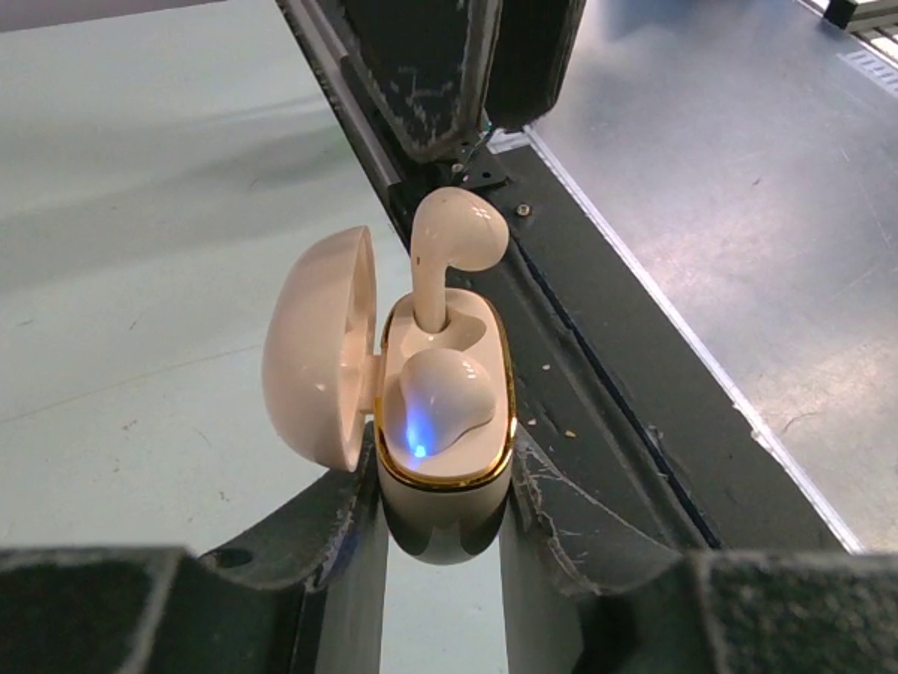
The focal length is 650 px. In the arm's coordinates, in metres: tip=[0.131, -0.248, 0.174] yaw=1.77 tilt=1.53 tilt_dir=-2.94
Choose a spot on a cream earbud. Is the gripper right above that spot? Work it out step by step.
Cream earbud: pixel (459, 224)
Going straight down, the gripper lands at: (450, 441)
Offset right in the picture ≈ 0.001 m
Offset up in the picture ≈ 0.016 m
Picture right, in the arm's axes = (cos(yaw), sin(yaw)) = (cos(1.77), sin(1.77)) = (-0.198, 0.980)
Picture up, in the arm's axes = (-sin(yaw), cos(yaw)) = (-0.980, -0.198)
Move = offset right * picture right + offset up * picture up = 0.001 * (-0.198, 0.980) + 0.016 * (-0.980, -0.198) = (-0.016, -0.002) m
Target = tip + move = (0.131, -0.248) + (-0.016, -0.002) = (0.115, -0.250) m
Length of the move = sqrt((-0.016)^2 + (-0.002)^2) = 0.016 m
Lined up (within 0.02 m)? 0.016 < 0.02, so yes
